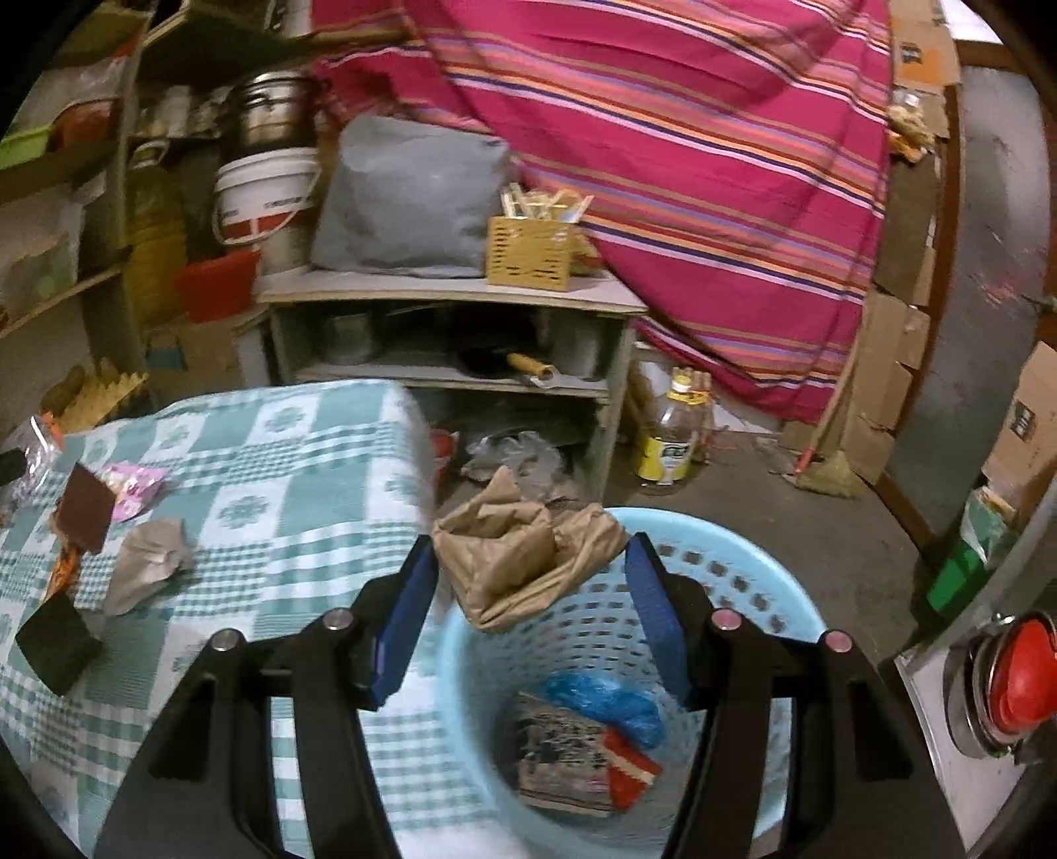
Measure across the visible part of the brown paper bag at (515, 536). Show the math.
Actual size: about 3.7 cm
Endpoints: (480, 492), (562, 595)
Size in the image = sqrt((562 - 480)^2 + (595 - 492)^2) = 132 px
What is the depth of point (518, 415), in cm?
103.9
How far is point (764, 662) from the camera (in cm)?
5.7
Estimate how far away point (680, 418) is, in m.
1.02
